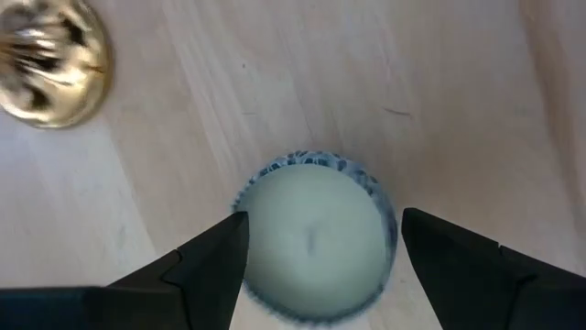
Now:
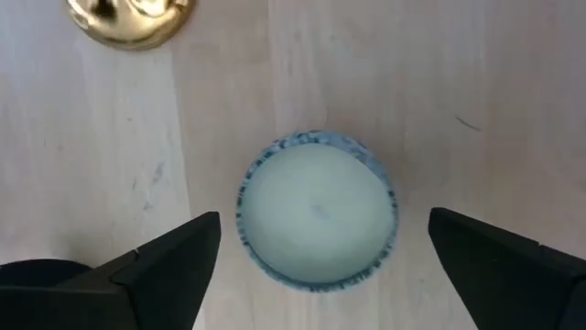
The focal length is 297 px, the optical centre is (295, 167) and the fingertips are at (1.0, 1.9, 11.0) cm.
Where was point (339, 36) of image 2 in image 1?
[249, 61]
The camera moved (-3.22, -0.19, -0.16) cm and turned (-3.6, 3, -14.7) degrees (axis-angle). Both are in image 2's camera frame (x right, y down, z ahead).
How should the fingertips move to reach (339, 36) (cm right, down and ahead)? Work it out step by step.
In image 1: (249, 61)
Lens distortion: small
Corrected for the turn = (249, 61) rotated by (3.6, -3, 14.7) degrees = (264, 28)
Disparity in x = 264 - 339 = -75 px
Pixels from centre = 264 - 295 = -31 px
Depth = (focal length · move right - pixels from centre · move ahead) / disparity = (297 · (-3.22) - (-31) · (-0.16)) / (-75) = (-956.34 - 4.96) / (-75) = -961.3 / (-75) = 12.8 cm
Right of the camera = (x - centre x) · depth / focal length = (339 - 295) · 12.8 / 297 = 1.9 cm
Down from the camera = (y - centre y) · depth / focal length = (36 - 167) · 12.8 / 297 = -5.6 cm
From the fingertips = (right, down, depth) - fingertips = (1.9, -5.6, 12.8) - (1.0, 1.9, 11.0) = (0.9, -7.5, 1.8) cm
Would the fingertips close on that exact spot? no
